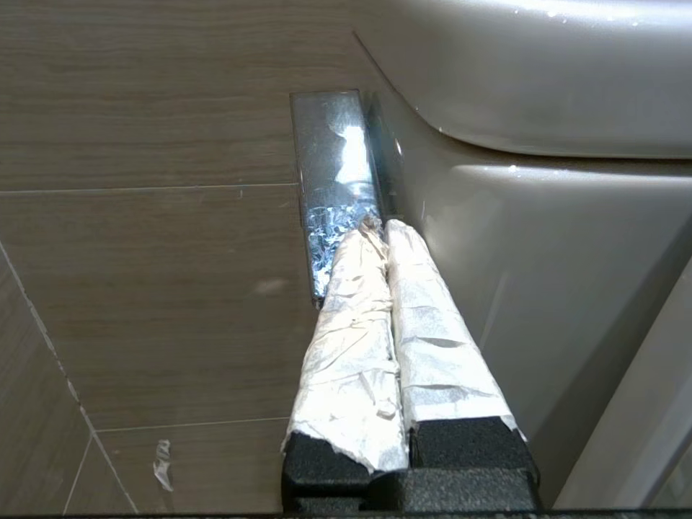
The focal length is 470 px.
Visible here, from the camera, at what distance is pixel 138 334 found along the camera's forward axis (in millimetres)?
468

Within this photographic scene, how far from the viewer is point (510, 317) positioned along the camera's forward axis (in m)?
0.13

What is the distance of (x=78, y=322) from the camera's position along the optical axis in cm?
44.9

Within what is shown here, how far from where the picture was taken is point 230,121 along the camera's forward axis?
1.169 feet

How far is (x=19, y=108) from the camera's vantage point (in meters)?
0.33

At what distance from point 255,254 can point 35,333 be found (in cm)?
22.8

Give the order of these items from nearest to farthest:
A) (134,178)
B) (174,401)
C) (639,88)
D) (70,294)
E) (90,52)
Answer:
(639,88) < (90,52) < (134,178) < (70,294) < (174,401)

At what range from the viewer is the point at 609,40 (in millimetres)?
91

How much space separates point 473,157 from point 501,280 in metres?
0.03

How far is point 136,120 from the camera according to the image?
346 millimetres

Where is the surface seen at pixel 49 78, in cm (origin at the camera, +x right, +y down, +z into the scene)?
(-20.8, -12.7, 32.2)

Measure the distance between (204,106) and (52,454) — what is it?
37.8cm

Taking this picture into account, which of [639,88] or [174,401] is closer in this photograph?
[639,88]

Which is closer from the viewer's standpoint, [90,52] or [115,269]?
[90,52]

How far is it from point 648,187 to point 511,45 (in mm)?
45

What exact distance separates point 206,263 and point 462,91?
14.13 inches

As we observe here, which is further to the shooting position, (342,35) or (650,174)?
(342,35)

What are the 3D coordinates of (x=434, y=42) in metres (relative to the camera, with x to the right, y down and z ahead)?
(0.020, -0.050, 0.108)

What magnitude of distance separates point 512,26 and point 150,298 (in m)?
0.42

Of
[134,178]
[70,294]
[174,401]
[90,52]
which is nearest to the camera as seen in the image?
[90,52]

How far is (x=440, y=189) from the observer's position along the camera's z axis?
0.392ft

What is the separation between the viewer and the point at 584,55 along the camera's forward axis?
0.09 meters

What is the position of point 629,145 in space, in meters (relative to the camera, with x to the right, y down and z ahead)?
(0.061, -0.024, 0.100)
